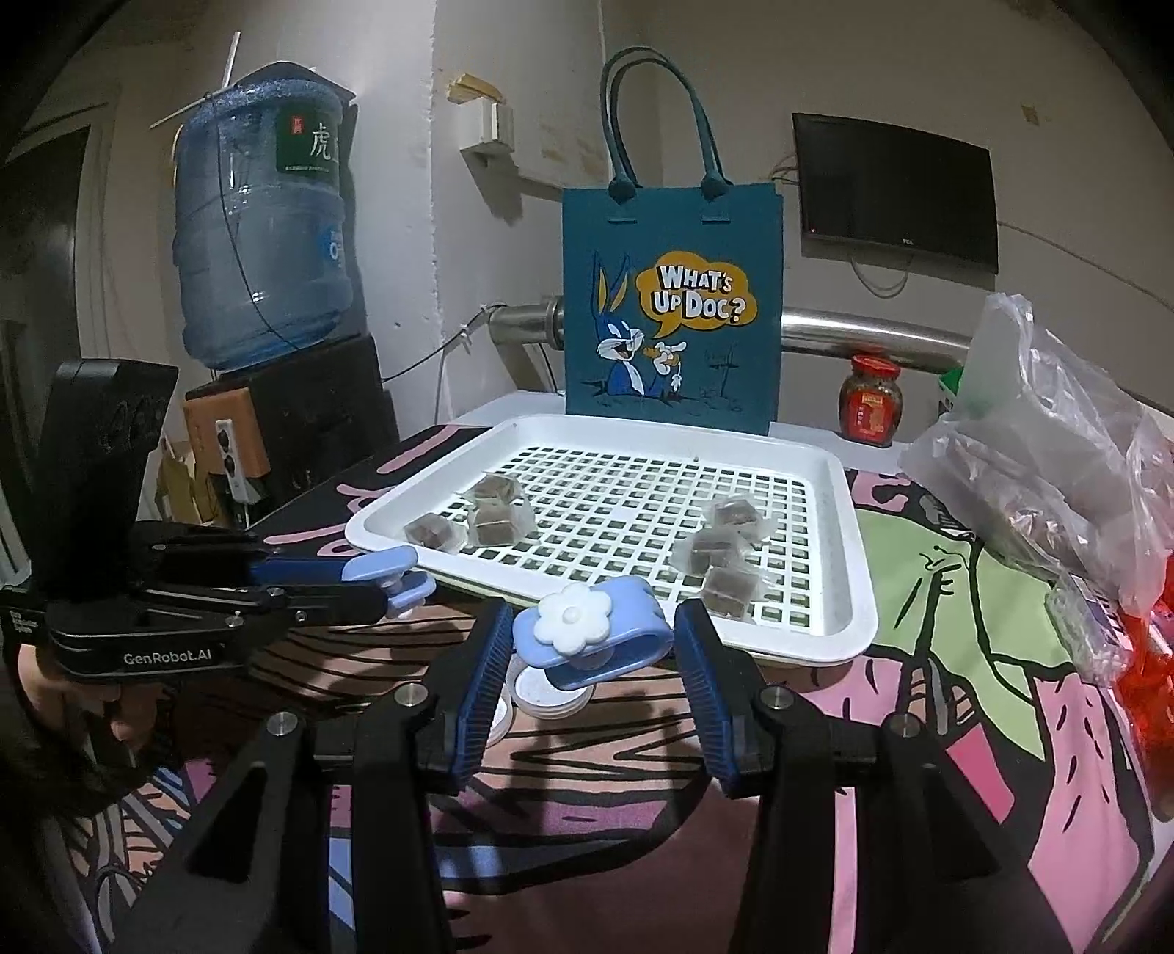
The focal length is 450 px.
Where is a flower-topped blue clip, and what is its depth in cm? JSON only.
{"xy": [585, 634], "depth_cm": 11.0}
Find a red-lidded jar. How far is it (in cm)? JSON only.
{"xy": [870, 395], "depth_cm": 44.3}
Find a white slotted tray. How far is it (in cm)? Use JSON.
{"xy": [613, 492], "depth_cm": 35.3}
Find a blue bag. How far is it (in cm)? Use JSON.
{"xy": [670, 276], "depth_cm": 47.0}
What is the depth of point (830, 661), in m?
0.159
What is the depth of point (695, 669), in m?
0.093
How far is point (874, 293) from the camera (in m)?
1.232
